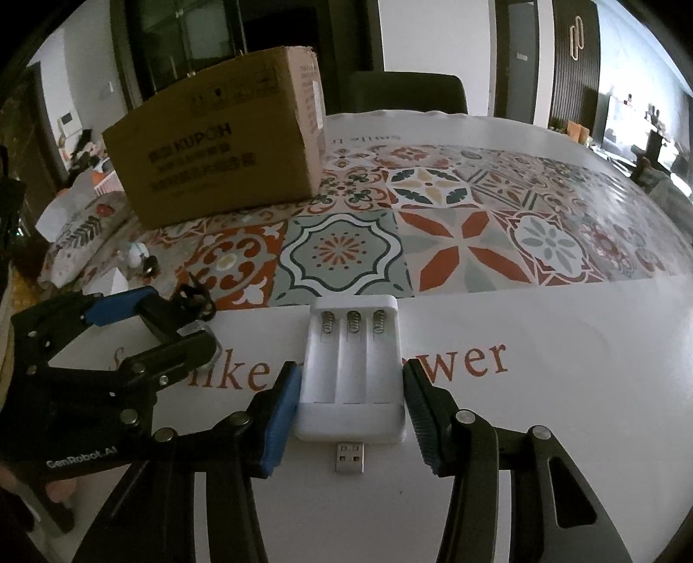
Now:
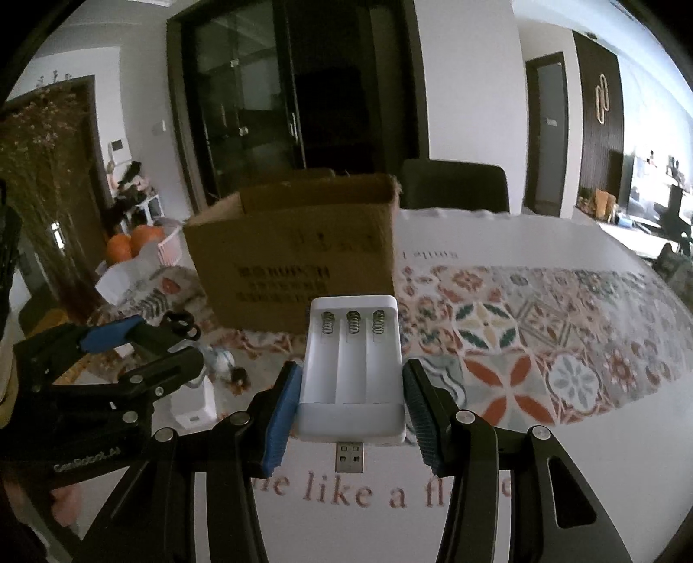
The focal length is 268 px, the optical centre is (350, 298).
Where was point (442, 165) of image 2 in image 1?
[393, 75]
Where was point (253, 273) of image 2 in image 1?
[162, 155]
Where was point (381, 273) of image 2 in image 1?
[282, 119]
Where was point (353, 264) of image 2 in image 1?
[253, 114]
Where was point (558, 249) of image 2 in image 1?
[520, 141]
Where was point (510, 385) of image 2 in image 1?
[462, 237]
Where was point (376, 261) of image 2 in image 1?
[277, 105]
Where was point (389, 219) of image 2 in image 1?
[284, 59]
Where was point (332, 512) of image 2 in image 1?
[217, 401]
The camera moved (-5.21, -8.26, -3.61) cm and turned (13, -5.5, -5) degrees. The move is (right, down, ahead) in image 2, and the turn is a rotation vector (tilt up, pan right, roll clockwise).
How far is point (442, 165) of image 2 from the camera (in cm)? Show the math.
Same point in image 1: (393, 75)
Lens distortion: too large to triangulate
Depth by eye: about 74.7 cm
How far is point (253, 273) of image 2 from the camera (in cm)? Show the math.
Same point in image 1: (162, 155)
Lens distortion: too large to triangulate
Depth by eye: about 26.8 cm
